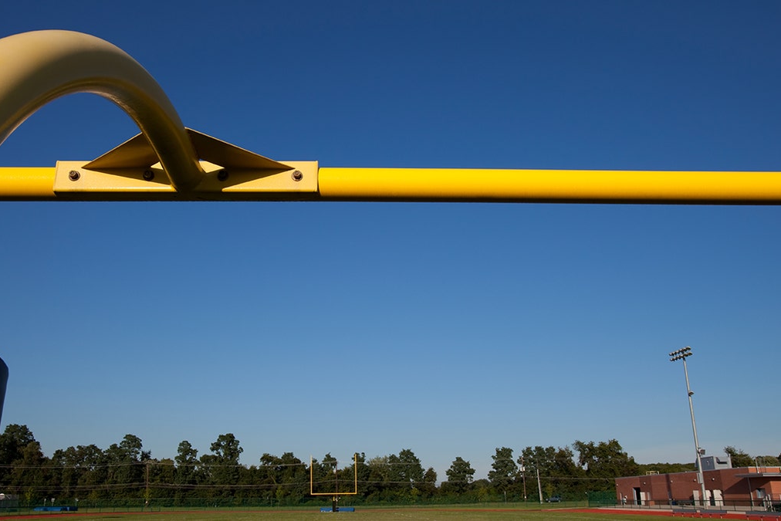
In this photo, does the triangular gusset plate at (201, 144) lie less than 500 cm from the point the shot was taken from?
yes
Say the depth of the point at (535, 189). Use cm. No need to be exact. Digits only.
243
Estimate the true distance between the triangular gusset plate at (201, 144) and the point at (256, 174). Use cm. No need to be exact. Digits only.
17
